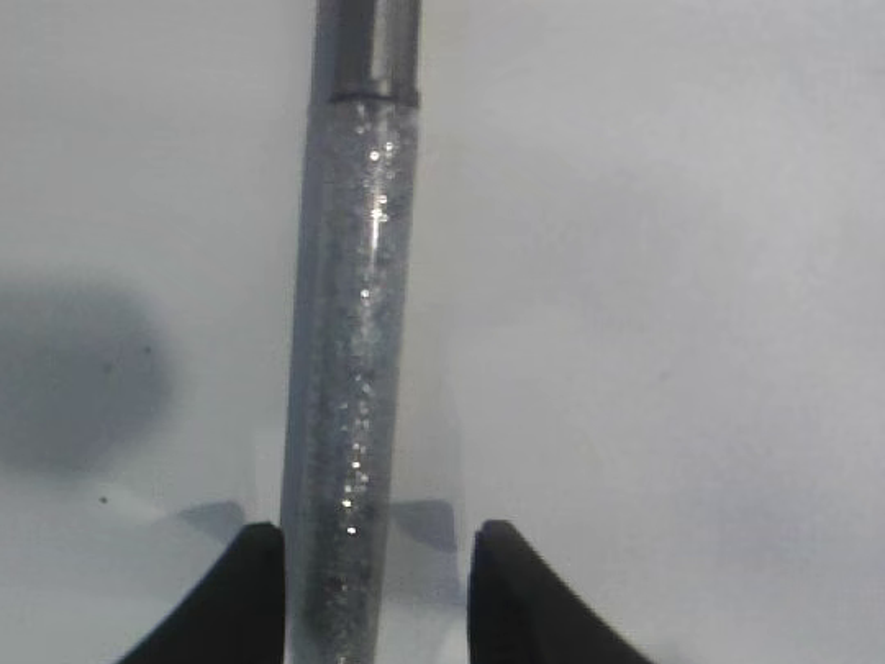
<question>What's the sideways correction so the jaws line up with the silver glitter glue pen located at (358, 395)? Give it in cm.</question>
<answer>I'd say 0.3cm to the left.</answer>
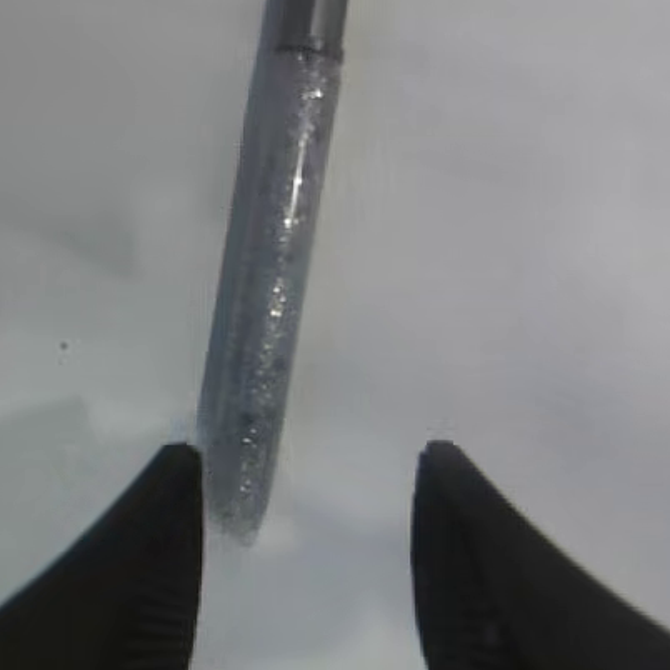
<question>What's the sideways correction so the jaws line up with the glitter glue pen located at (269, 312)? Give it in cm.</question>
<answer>I'd say 0.8cm to the left.</answer>
